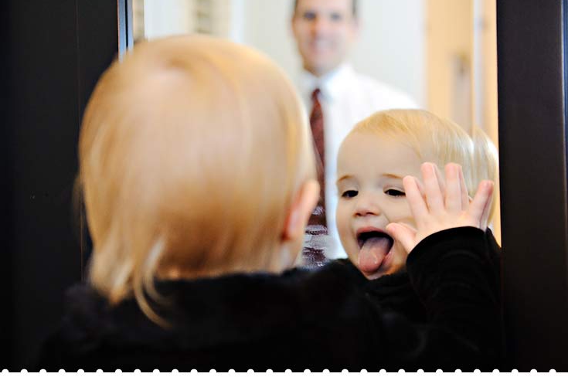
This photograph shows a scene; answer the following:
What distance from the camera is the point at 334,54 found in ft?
2.70

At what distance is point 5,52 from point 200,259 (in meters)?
0.34

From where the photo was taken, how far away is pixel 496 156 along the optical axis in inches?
27.5

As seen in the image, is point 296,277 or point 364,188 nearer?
point 296,277

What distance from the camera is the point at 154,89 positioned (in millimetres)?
610

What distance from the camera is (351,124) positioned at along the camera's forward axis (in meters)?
0.77

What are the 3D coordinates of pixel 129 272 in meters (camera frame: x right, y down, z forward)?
(-0.15, 0.08, 0.62)

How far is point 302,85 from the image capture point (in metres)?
0.74

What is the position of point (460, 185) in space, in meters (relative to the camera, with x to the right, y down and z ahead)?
(0.19, 0.00, 0.72)

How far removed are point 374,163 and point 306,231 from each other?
122mm

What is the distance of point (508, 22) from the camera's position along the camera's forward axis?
2.24ft

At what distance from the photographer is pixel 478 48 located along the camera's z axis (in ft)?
2.55

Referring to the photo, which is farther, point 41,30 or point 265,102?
point 41,30

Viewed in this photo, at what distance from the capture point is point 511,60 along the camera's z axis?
2.24ft

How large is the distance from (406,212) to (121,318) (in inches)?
13.1

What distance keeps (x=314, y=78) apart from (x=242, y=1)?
147 mm

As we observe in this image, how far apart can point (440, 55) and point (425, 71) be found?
617 millimetres

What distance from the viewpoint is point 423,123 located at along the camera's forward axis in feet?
2.52

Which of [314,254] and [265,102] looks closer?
[265,102]

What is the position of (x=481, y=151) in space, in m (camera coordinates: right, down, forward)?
(0.21, -0.04, 0.73)

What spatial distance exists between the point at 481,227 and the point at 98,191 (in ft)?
1.28
